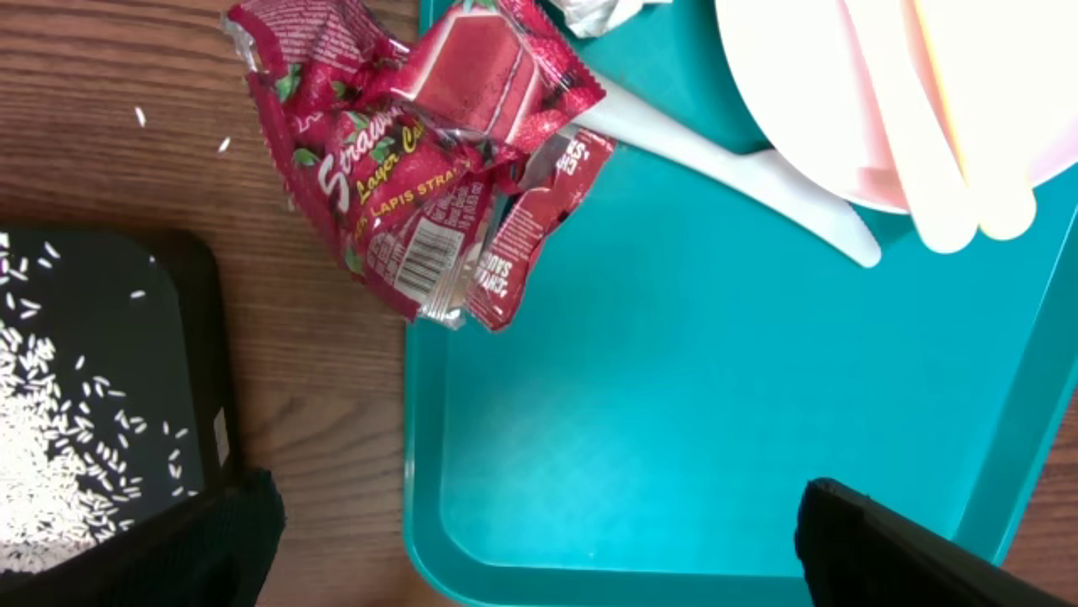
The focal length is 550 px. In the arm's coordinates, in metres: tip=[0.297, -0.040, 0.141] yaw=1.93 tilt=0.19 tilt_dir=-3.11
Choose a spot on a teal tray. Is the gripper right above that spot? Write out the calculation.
Teal tray: at (716, 368)
Spot straight below the gripper: (518, 300)
Error right in the image ≈ 0.092 m
Error up in the image ≈ -0.037 m
Image right, in the arm's axes = (cos(yaw), sin(yaw)) = (cos(1.93), sin(1.93)) = (-0.352, 0.936)
Image up, in the arm's axes = (-sin(yaw), cos(yaw)) = (-0.936, -0.352)
Move = error right × image right + error up × image up = 0.092 × (-0.352, 0.936) + (-0.037) × (-0.936, -0.352) = (0.002, 0.099) m
Goal = tip + move = (0.297, -0.040) + (0.002, 0.099) = (0.299, 0.059) m
Length of the move = √(0.002² + 0.099²) = 0.099 m
Lined up (within 0.02 m)? 0.099 ≥ 0.02, so no
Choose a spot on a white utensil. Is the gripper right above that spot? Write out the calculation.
White utensil: at (930, 176)
Spot straight below the gripper: (518, 300)
Error right in the image ≈ 0.152 m
Error up in the image ≈ 0.052 m
Image right, in the arm's axes = (cos(yaw), sin(yaw)) = (cos(1.93), sin(1.93)) = (-0.352, 0.936)
Image up, in the arm's axes = (-sin(yaw), cos(yaw)) = (-0.936, -0.352)
Move = error right × image right + error up × image up = 0.152 × (-0.352, 0.936) + 0.052 × (-0.936, -0.352) = (-0.102, 0.124) m
Goal = tip + move = (0.297, -0.040) + (-0.102, 0.124) = (0.195, 0.084) m
Length of the move = √((-0.102)² + 0.124²) = 0.161 m
Lined up (within 0.02 m)? 0.161 ≥ 0.02, so no
